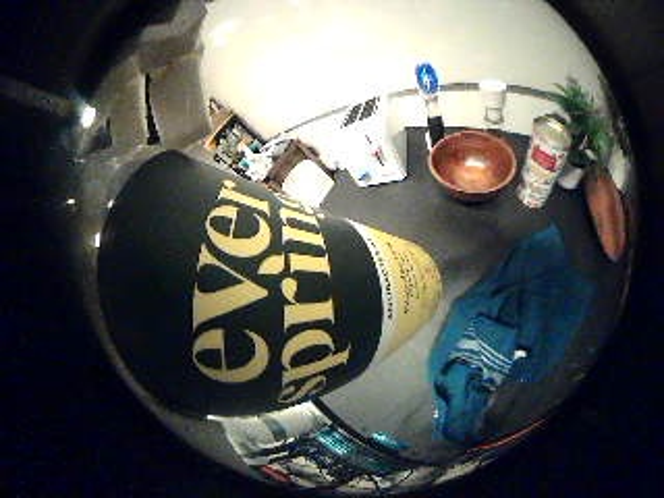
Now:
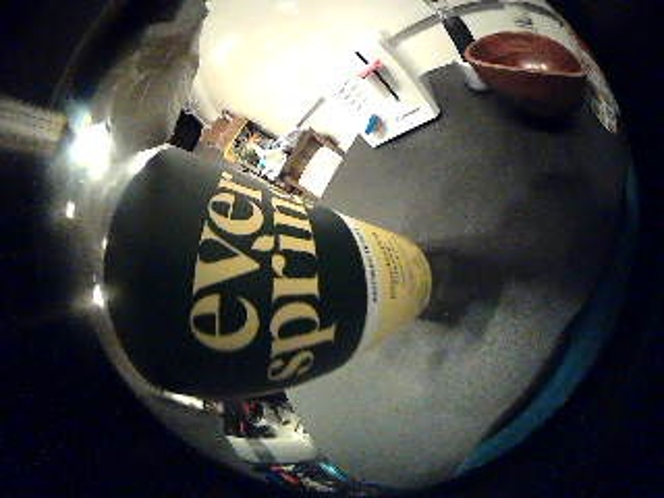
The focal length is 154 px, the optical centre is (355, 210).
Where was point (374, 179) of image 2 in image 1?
[358, 212]
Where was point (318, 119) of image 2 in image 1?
[305, 132]
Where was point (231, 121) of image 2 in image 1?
[217, 111]
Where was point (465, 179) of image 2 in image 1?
[409, 226]
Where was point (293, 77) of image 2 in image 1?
[293, 92]
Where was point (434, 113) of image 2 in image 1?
[402, 175]
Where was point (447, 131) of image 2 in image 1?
[410, 192]
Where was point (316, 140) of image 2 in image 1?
[301, 150]
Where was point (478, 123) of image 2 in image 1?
[426, 192]
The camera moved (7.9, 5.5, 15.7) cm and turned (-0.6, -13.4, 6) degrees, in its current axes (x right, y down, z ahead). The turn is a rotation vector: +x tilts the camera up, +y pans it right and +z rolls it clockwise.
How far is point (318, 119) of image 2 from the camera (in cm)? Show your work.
Same point in image 1: (305, 132)
Lens distortion: too large to triangulate
Depth by eye: about 93.8 cm
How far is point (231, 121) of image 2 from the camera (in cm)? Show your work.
Same point in image 1: (217, 111)
Lens distortion: too large to triangulate
Depth by eye: about 118.8 cm
